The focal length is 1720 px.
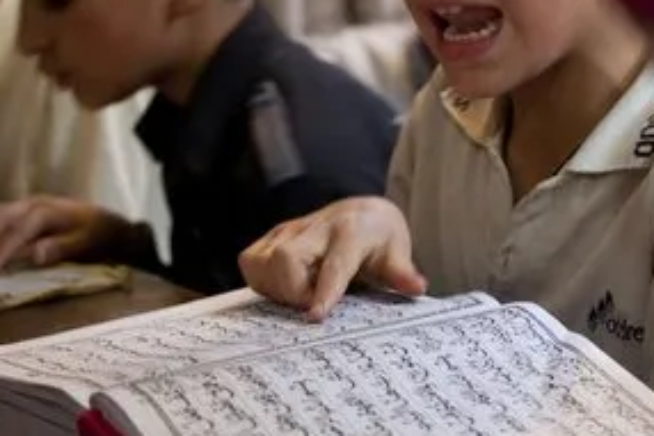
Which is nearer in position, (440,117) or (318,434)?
(318,434)

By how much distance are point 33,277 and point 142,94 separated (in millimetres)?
728

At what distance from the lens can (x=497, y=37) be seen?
1248 mm

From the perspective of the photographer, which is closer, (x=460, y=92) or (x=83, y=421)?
(x=83, y=421)

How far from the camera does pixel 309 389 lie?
3.33ft

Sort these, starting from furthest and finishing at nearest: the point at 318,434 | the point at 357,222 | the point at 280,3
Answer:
1. the point at 280,3
2. the point at 357,222
3. the point at 318,434

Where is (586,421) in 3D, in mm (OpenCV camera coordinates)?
(148, 116, 982)

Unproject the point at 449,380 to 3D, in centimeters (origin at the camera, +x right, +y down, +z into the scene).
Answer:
(7, 10, 103)

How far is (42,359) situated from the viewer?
1.10 metres

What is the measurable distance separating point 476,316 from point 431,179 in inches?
12.2

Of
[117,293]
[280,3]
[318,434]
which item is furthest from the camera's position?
[280,3]

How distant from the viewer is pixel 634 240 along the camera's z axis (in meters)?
1.23

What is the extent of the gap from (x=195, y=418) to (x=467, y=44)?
414mm

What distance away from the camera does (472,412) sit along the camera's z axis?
100 cm

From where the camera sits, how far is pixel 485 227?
1346mm

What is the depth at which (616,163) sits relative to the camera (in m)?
1.25

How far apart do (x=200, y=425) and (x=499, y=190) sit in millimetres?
453

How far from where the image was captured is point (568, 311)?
127 cm

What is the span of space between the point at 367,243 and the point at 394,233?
3 centimetres

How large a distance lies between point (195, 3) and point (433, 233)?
1.70ft

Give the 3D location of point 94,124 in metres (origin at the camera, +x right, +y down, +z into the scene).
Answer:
(-0.28, -0.11, 2.10)

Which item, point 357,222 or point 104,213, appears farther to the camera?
point 104,213

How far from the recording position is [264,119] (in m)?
1.68
